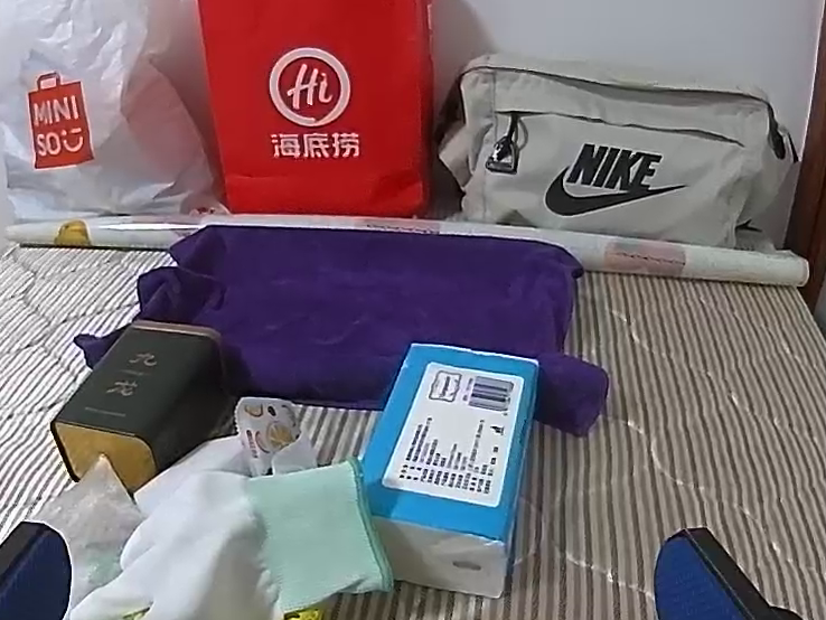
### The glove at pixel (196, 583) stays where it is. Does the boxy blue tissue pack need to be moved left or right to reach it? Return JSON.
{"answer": "left"}

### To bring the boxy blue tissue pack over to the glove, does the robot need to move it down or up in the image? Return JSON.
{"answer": "down"}

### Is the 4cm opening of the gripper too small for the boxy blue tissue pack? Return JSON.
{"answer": true}

